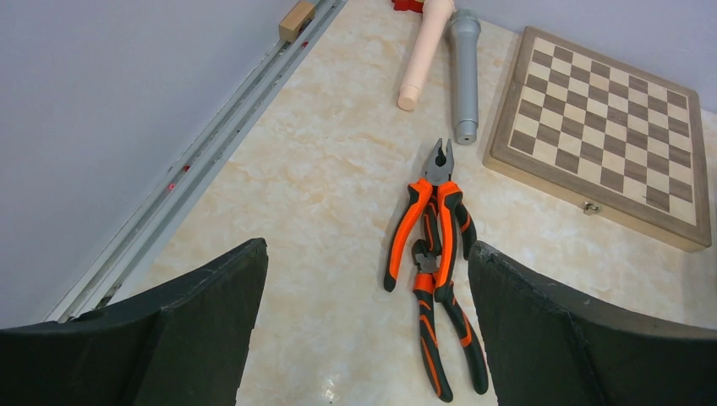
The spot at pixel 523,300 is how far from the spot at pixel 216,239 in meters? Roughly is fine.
0.35 meters
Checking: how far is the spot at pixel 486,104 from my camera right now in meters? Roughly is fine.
0.53 meters
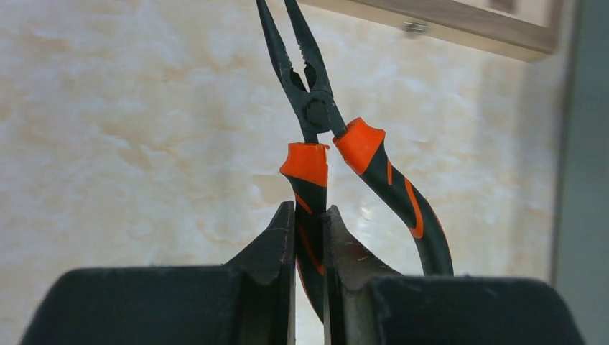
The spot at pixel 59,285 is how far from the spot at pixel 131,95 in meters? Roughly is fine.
0.25 meters
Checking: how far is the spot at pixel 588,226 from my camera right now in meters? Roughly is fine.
0.29 meters
